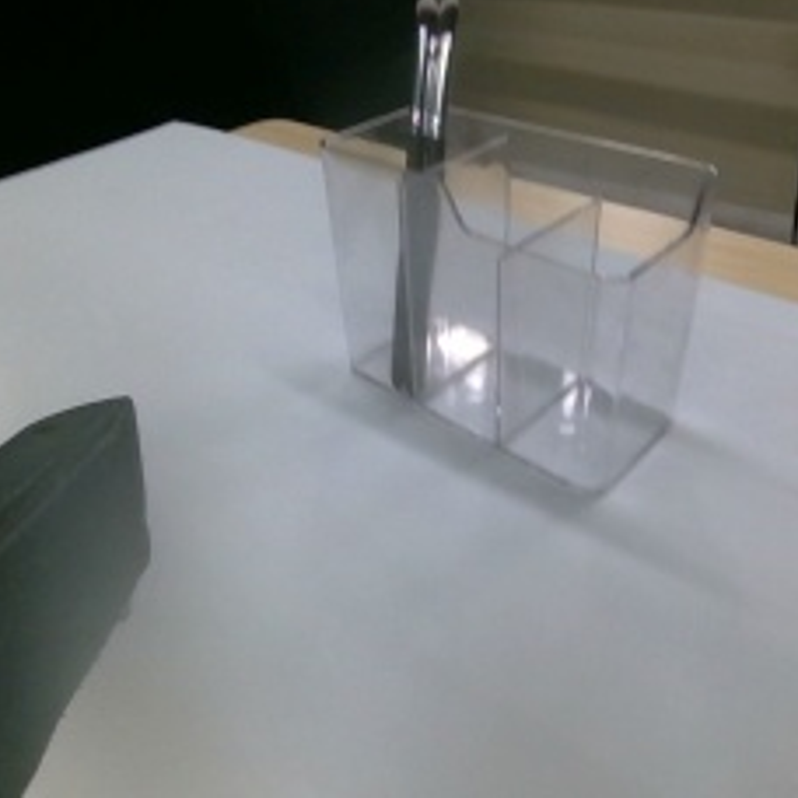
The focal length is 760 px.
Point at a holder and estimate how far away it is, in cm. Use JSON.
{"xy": [523, 309], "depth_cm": 24.1}
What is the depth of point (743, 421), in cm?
29.1
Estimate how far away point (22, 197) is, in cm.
51.7
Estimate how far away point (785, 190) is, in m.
1.38
